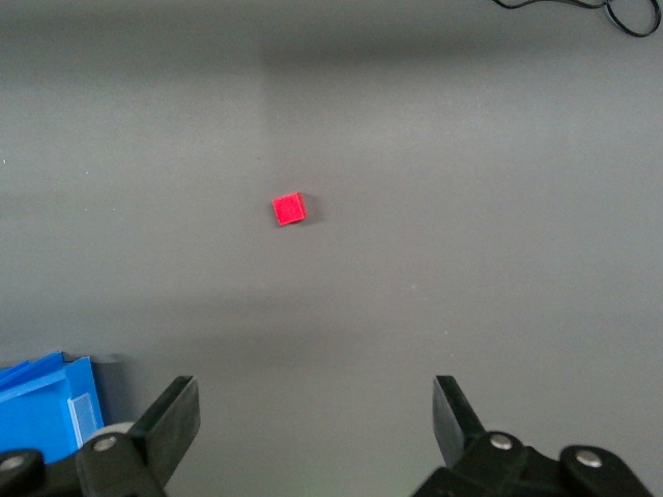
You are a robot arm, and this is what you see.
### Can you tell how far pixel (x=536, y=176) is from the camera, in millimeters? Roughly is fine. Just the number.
555

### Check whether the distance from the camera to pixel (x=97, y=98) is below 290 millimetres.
No.

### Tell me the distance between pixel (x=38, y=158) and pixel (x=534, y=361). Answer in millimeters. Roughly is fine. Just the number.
791

